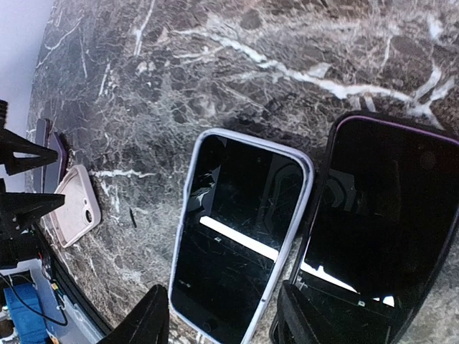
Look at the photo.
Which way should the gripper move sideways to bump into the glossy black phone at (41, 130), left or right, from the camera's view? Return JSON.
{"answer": "left"}
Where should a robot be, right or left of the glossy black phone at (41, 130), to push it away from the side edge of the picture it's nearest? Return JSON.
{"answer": "left"}
